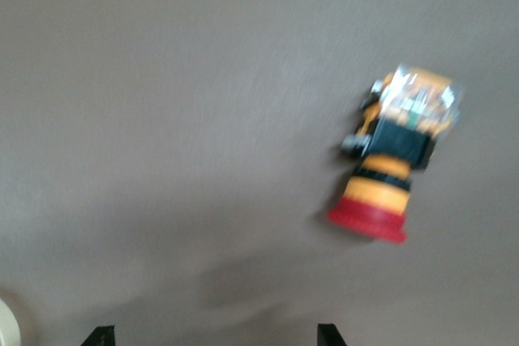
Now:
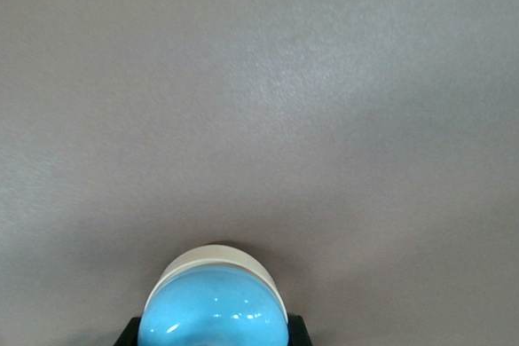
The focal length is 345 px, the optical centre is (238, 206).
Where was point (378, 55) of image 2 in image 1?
[341, 301]
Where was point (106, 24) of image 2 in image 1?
[140, 277]
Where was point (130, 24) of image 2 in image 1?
[157, 278]
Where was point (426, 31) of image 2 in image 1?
[377, 285]
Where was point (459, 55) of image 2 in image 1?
[401, 302]
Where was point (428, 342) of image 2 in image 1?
out of view
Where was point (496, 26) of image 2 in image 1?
[428, 282]
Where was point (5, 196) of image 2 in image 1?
out of view
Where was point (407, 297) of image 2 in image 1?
out of view
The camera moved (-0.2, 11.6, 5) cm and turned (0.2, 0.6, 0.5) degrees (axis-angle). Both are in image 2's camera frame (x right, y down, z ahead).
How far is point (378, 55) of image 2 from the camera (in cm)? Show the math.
Match in image 1: (341, 301)
Lens distortion: small
Without the rotation = (341, 301) rotated by (-0.2, -0.6, -0.5) degrees = (338, 301)
Parallax in y = 301 - 55 = 246 px
Pixels from centre = 301 - 206 = 95 px
Depth = (focal length * move down - pixels from centre * move ahead) / parallax = (345 * 11.6 - 95 * 5) / 246 = (4002 - 475) / 246 = 3527 / 246 = 14.3 cm
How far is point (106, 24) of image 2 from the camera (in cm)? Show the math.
Match in image 1: (140, 277)
Lens distortion: small
Without the rotation = (140, 277) rotated by (-0.2, -0.6, -0.5) degrees = (137, 279)
Parallax in y = 279 - 24 = 255 px
Pixels from centre = 279 - 206 = 73 px
Depth = (focal length * move down - pixels from centre * move ahead) / parallax = (345 * 11.6 - 73 * 5) / 255 = (4002 - 365) / 255 = 3637 / 255 = 14.3 cm
